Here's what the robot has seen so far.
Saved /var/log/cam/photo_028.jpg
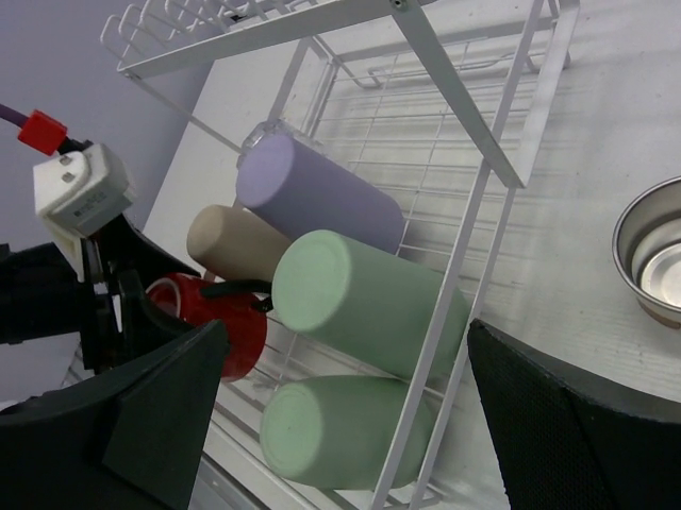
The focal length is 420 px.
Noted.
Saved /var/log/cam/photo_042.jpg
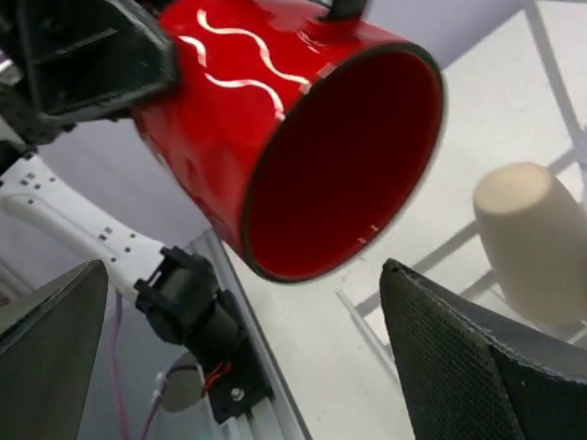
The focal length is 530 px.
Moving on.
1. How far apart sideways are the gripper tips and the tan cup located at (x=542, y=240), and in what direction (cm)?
Right: 19.6 centimetres
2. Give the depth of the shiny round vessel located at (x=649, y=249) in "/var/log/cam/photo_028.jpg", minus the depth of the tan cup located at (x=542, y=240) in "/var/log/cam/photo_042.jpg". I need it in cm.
-6.9 centimetres
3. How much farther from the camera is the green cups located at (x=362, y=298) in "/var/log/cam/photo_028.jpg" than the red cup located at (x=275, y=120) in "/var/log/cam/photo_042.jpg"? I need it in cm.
9.3 centimetres
